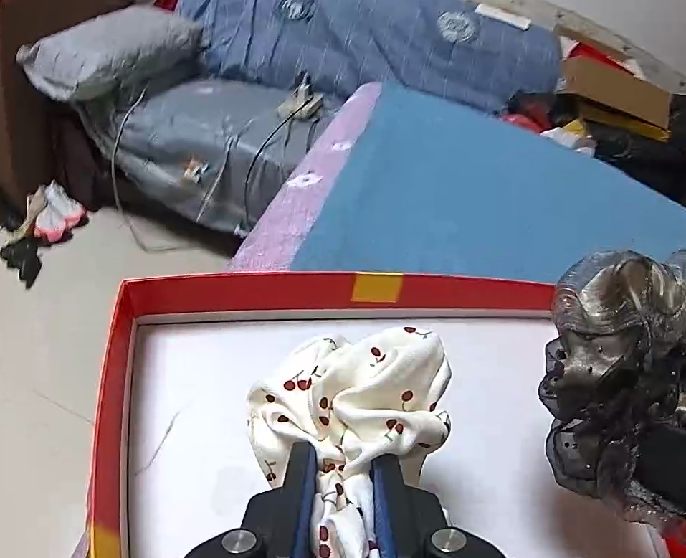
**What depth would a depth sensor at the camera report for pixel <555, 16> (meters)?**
1.36 meters

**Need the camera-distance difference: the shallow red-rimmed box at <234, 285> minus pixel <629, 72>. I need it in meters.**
-0.98 meters

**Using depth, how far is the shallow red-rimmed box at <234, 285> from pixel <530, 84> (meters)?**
1.49 meters

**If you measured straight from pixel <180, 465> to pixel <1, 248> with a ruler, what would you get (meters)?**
1.63 meters

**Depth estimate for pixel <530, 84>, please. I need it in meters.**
1.32 meters

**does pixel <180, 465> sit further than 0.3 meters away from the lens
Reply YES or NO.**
NO

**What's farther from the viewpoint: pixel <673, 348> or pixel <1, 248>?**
Pixel <1, 248>

